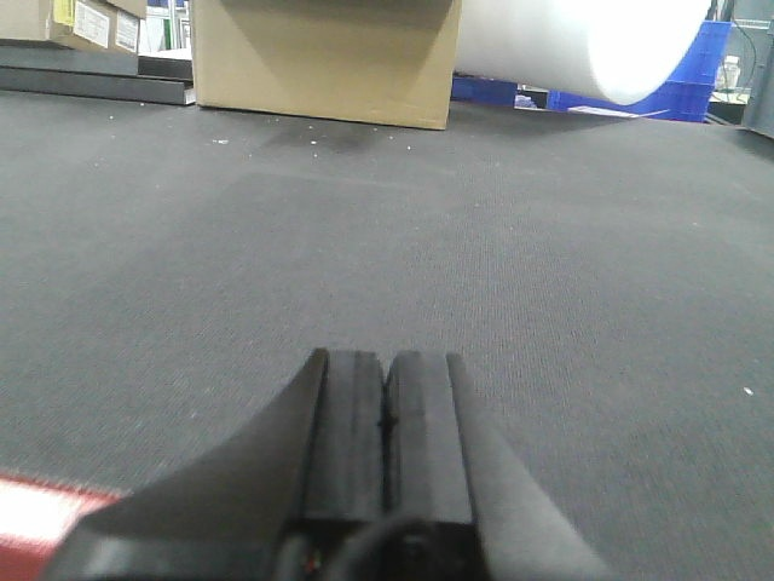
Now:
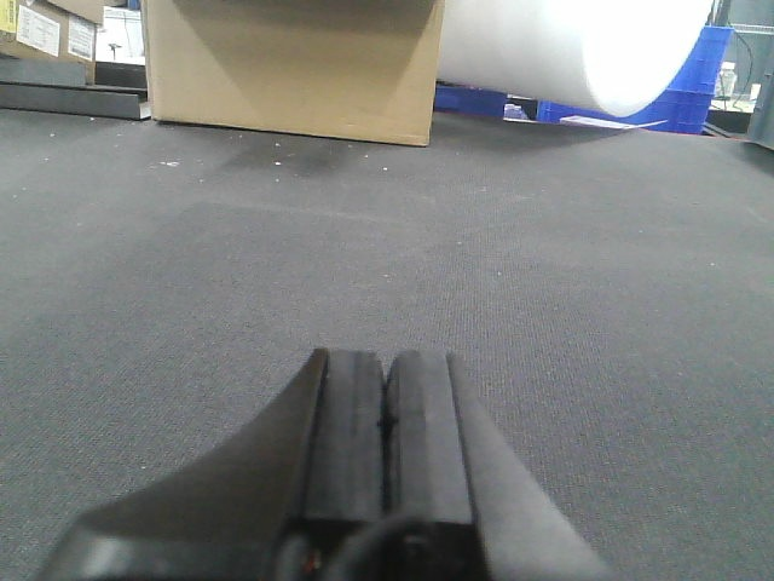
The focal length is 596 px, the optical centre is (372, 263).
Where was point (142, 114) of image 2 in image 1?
[187, 100]
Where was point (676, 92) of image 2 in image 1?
[678, 84]
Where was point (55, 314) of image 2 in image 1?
[156, 248]
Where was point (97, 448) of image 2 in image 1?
[214, 329]
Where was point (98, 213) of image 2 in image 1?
[169, 179]
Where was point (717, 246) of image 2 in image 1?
[702, 211]
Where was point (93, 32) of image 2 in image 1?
[137, 25]
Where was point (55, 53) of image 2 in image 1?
[105, 45]
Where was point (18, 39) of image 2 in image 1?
[75, 31]
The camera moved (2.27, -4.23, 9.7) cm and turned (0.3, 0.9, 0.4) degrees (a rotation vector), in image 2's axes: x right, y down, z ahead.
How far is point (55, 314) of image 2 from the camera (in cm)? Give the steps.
In image 1: (156, 248)
Lens distortion: small
Without the rotation = (156, 248) rotated by (-0.3, -0.9, -0.4) degrees = (145, 253)
Parallax in x = 145 - 55 = 90 px
Pixels from centre = 145 - 372 = -227 px
Depth = (focal length * move right - pixels from centre * move ahead) / parallax = (596 * 2.27 - (-227) * 9.7) / 90 = (1352.92 - (-2201.9)) / 90 = 3554.82 / 90 = 39.5 cm
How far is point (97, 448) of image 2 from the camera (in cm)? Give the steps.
In image 1: (214, 329)
Lens distortion: small
Without the rotation = (214, 329) rotated by (-0.3, -0.9, -0.4) degrees = (204, 334)
Parallax in y = 334 - 448 = -114 px
Pixels from centre = 334 - 263 = 71 px
Depth = (focal length * move down - pixels from centre * move ahead) / parallax = (596 * (-4.23) - 71 * 9.7) / (-114) = (-2521.08 - 688.7) / (-114) = -3209.78 / (-114) = 28.2 cm
